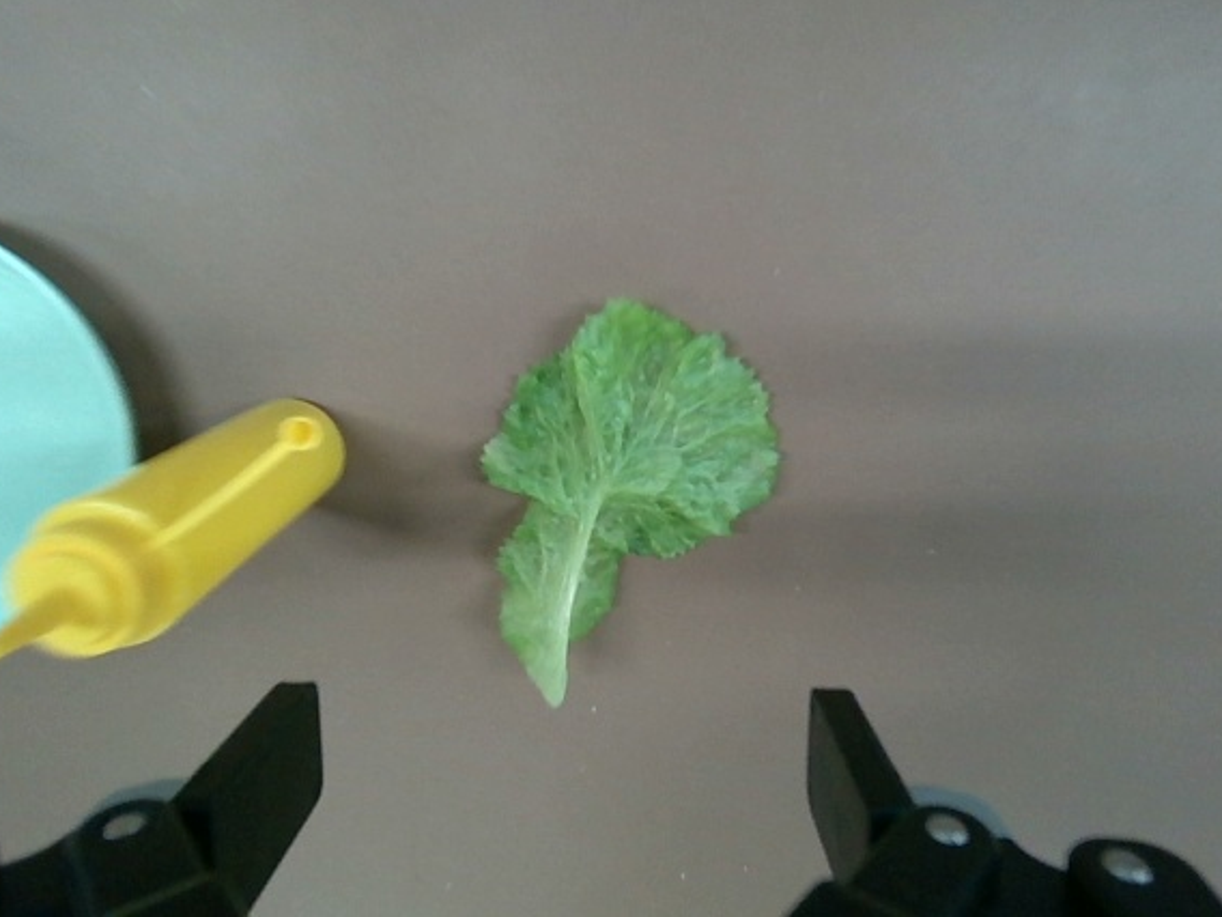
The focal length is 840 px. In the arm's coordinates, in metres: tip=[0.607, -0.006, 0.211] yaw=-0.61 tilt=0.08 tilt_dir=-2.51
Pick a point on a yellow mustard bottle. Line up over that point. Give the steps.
Yellow mustard bottle: at (121, 560)
Going straight down, the gripper lands at: (609, 456)
Error right in the picture ≈ -0.129 m
Error up in the picture ≈ 0.005 m, ignoring height (the point only appears below the landing spot because of the viewpoint)
Picture right, in the arm's axes = (cos(yaw), sin(yaw)) = (cos(-0.61), sin(-0.61)) = (0.820, -0.573)
Picture up, in the arm's axes = (-sin(yaw), cos(yaw)) = (0.573, 0.820)
Move = error right × picture right + error up × picture up = -0.129 × (0.820, -0.573) + 0.005 × (0.573, 0.820) = (-0.103, 0.078) m
Goal = tip + move = (0.607, -0.006) + (-0.103, 0.078) = (0.504, 0.072) m
Length of the move = √((-0.103)² + 0.078²) = 0.129 m
Lined up to begin with (within 0.02 m)? 0.129 ≥ 0.02, so no
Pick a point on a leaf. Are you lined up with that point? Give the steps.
Leaf: at (637, 442)
Going straight down, the gripper lands at: (609, 456)
Error right in the picture ≈ 0.012 m
Error up in the picture ≈ 0.006 m
Picture right, in the arm's axes = (cos(yaw), sin(yaw)) = (cos(-0.61), sin(-0.61)) = (0.820, -0.573)
Picture up, in the arm's axes = (-sin(yaw), cos(yaw)) = (0.573, 0.820)
Move = error right × picture right + error up × picture up = 0.012 × (0.820, -0.573) + 0.006 × (0.573, 0.820) = (0.013, -0.002) m
Goal = tip + move = (0.607, -0.006) + (0.013, -0.002) = (0.620, -0.008) m
Length of the move = √(0.013² + (-0.002)²) = 0.013 m
Lined up (within 0.02 m)? 0.013 < 0.02, so yes
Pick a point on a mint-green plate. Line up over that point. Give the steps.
Mint-green plate: at (31, 405)
Going straight down, the gripper lands at: (609, 456)
Error right in the picture ≈ -0.255 m
Error up in the picture ≈ 0.022 m
Picture right, in the arm's axes = (cos(yaw), sin(yaw)) = (cos(-0.61), sin(-0.61)) = (0.820, -0.573)
Picture up, in the arm's axes = (-sin(yaw), cos(yaw)) = (0.573, 0.820)
Move = error right × picture right + error up × picture up = -0.255 × (0.820, -0.573) + 0.022 × (0.573, 0.820) = (-0.196, 0.164) m
Goal = tip + move = (0.607, -0.006) + (-0.196, 0.164) = (0.411, 0.158) m
Length of the move = √((-0.196)² + 0.164²) = 0.256 m
Lined up to begin with (within 0.02 m)? 0.256 ≥ 0.02, so no
